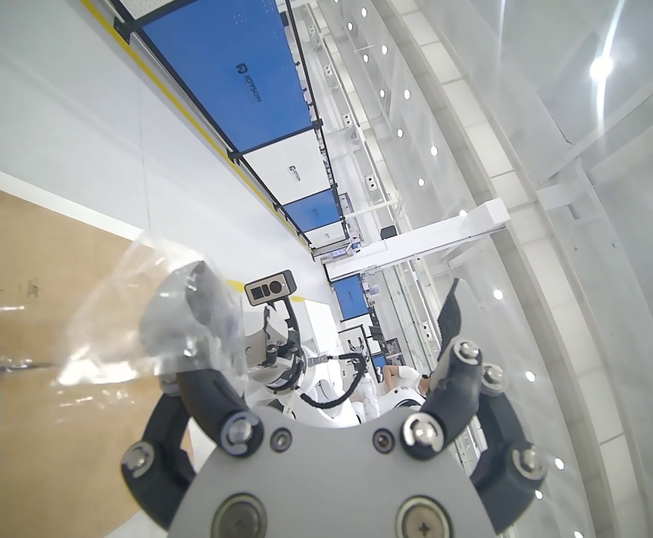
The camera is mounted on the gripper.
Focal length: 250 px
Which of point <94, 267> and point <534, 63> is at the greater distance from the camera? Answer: Point <534, 63>
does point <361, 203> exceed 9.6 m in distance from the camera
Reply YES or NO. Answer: NO
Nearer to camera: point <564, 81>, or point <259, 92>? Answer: Point <259, 92>
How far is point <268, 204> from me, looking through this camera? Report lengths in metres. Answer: 3.87 m
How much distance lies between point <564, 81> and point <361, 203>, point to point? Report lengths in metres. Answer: 4.50 m
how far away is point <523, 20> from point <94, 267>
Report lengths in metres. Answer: 6.75 m
